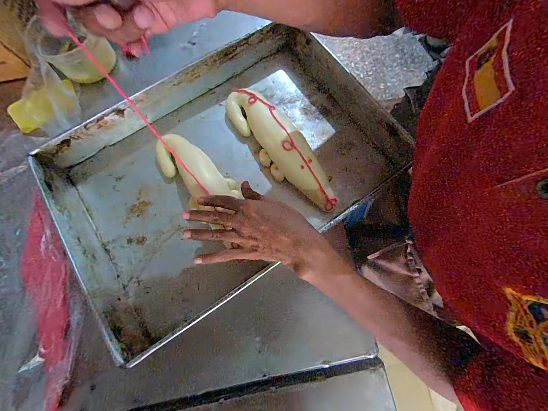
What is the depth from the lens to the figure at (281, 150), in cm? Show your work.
Opposite edges: (232, 91), (333, 209)
Real span across the line of sight: about 26.8 cm
Span in the image = sqrt((333 - 232)^2 + (209 - 91)^2) = 155 px
Focal length: about 230 px
Depth = focal length * real span / span in the image = 230 * 26.8 / 155 = 39.8 cm
